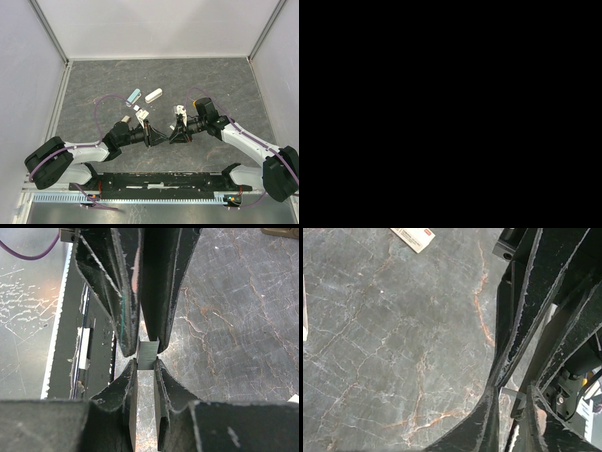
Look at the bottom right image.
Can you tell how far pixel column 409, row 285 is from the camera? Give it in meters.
0.354 m
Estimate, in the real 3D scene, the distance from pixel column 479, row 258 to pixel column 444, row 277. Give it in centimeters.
9.1 cm
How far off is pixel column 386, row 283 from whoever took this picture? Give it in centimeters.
33.7 cm
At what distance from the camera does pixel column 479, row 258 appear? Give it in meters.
0.456 m
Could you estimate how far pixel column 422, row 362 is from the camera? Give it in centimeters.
31.5 cm
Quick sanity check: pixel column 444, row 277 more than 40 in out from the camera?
No
